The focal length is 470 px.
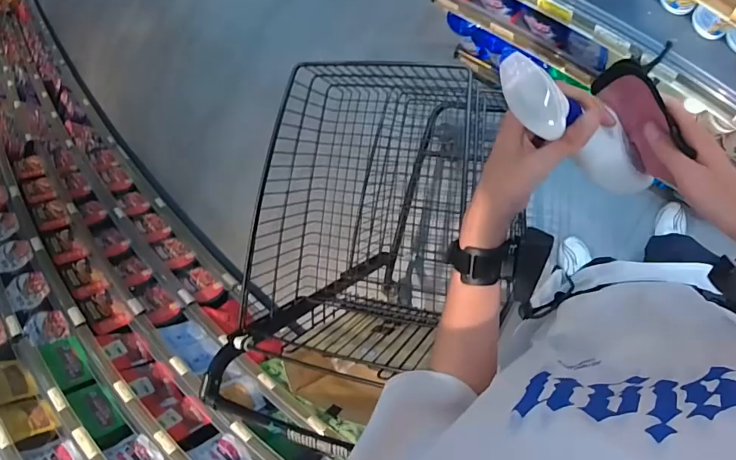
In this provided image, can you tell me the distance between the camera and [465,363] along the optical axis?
0.42m

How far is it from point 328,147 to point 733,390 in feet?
2.91

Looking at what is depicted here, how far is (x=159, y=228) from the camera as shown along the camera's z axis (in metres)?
1.92

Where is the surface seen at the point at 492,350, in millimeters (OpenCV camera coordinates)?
(116, 118, 431)

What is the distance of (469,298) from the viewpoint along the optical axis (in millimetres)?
418

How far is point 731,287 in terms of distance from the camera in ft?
1.05

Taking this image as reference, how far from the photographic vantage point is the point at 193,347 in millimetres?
1521

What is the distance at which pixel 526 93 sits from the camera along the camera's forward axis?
327 millimetres

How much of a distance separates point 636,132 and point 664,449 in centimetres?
28.4

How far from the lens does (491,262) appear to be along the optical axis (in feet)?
1.35

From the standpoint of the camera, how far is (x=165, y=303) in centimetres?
159.8

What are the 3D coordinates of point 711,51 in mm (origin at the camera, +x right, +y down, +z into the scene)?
(506, -280, 527)

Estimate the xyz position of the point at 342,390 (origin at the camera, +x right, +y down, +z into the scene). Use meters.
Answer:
(-0.071, 0.336, 0.959)

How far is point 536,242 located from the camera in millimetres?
417
